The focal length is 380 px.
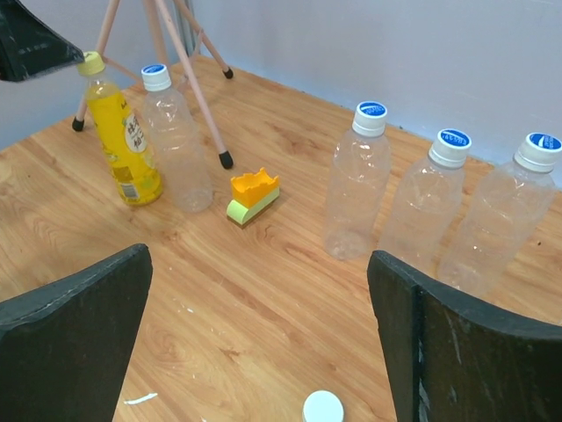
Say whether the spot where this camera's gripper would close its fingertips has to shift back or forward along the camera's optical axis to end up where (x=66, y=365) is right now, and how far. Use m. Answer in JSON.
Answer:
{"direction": "back", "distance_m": 0.059}

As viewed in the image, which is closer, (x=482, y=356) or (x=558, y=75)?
(x=482, y=356)

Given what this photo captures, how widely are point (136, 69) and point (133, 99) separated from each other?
0.395 ft

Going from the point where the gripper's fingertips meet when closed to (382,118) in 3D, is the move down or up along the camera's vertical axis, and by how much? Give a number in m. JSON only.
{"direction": "up", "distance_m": 0.104}

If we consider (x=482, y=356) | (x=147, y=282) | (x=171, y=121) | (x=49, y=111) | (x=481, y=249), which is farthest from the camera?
(x=49, y=111)

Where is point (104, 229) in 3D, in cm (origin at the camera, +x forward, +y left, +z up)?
(54.1, 25.6, -2.6)

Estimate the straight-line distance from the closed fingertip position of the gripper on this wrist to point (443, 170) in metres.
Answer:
0.248

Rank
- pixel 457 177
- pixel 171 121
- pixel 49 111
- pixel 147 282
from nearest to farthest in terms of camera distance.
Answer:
pixel 147 282, pixel 457 177, pixel 171 121, pixel 49 111

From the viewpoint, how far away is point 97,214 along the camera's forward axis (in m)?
0.561

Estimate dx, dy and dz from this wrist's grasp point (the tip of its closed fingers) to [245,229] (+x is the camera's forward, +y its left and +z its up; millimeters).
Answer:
(389, 42, -8)

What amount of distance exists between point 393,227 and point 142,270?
316 mm

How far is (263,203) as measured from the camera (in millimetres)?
548

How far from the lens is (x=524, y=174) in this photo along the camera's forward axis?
335 millimetres

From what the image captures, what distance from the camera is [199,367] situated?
40.3 cm

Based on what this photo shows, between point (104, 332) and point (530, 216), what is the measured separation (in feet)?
1.226

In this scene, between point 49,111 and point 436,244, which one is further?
point 49,111

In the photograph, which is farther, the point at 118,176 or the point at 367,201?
the point at 118,176

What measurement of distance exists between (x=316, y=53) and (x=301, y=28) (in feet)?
0.180

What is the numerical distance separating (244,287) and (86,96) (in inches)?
12.03

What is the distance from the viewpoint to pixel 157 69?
43.0cm

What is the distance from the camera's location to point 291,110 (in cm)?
74.9

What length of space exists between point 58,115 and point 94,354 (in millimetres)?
808

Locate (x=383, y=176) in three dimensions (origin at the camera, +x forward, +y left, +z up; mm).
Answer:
(393, -106, 36)

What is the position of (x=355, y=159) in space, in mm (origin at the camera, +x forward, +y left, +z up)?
(382, -75, 52)

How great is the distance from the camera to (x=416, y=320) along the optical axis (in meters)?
0.097

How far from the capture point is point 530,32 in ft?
1.695

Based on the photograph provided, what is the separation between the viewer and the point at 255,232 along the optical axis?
0.532m
